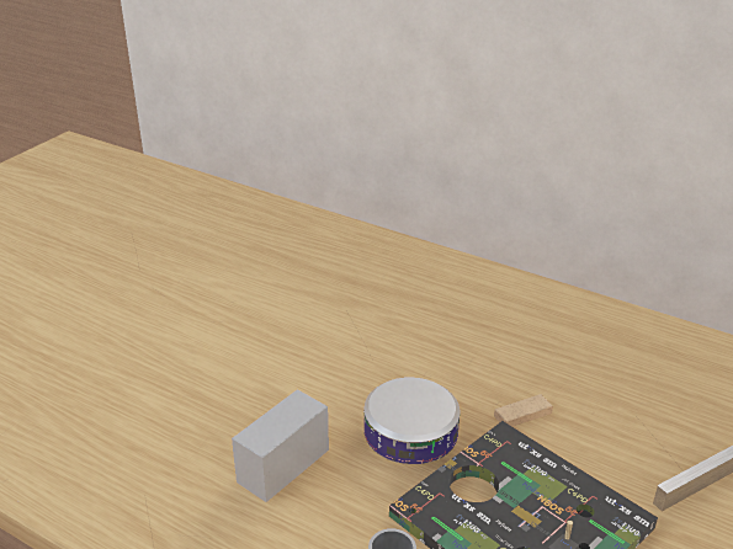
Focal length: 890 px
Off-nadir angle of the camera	57 deg
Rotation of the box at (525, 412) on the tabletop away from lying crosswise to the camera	25 deg
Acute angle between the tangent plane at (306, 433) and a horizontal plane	90 deg
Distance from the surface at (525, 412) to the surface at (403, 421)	12.3 cm
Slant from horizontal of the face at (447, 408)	0 deg
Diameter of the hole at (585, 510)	1.4 cm
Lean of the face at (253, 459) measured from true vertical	1 deg
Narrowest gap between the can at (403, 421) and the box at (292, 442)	3.4 cm
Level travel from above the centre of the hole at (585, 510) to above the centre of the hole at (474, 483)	9.1 cm
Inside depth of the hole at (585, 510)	0.7 cm
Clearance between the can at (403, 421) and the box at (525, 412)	3.9 cm
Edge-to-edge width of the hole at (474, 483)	4.1 cm
